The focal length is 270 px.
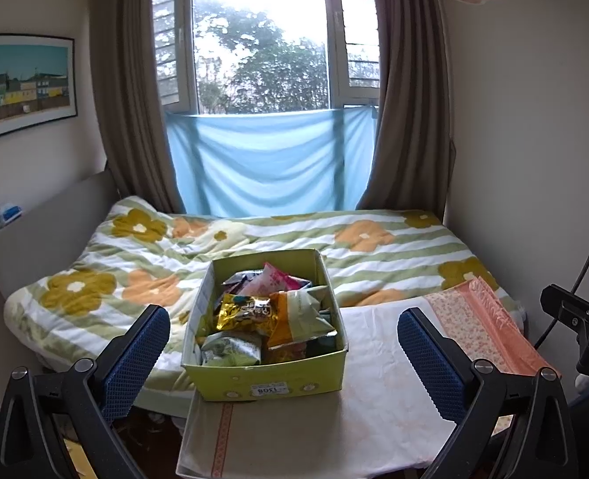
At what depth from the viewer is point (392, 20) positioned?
1.088 meters

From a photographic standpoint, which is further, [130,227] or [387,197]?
[387,197]

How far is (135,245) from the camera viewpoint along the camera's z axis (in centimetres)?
117.8

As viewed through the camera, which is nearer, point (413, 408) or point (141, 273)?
point (413, 408)

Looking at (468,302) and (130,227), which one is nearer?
(468,302)

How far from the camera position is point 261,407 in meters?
0.406

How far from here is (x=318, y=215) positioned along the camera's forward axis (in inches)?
61.80

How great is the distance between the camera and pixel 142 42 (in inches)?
42.06

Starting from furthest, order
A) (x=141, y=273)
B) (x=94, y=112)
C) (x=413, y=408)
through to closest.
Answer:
1. (x=94, y=112)
2. (x=141, y=273)
3. (x=413, y=408)

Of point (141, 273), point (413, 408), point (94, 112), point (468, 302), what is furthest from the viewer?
point (94, 112)

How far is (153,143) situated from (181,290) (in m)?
0.889

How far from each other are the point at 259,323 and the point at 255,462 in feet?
0.815

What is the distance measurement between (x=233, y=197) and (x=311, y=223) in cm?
53.4

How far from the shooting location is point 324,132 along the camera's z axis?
5.017ft

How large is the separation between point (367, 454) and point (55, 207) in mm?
1476

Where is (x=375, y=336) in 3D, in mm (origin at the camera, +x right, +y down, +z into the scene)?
(179, 213, 552)

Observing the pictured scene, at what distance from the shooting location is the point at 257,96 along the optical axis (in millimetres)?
1469

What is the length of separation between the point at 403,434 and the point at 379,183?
4.655 ft

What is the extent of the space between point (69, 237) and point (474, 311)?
1.612 metres

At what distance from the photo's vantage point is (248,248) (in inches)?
51.29

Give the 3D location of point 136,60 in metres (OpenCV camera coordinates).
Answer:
(-0.903, -1.031, 1.116)

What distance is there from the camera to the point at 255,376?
1.235 feet

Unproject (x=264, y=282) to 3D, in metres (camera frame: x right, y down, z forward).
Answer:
(-0.058, 0.085, 0.527)
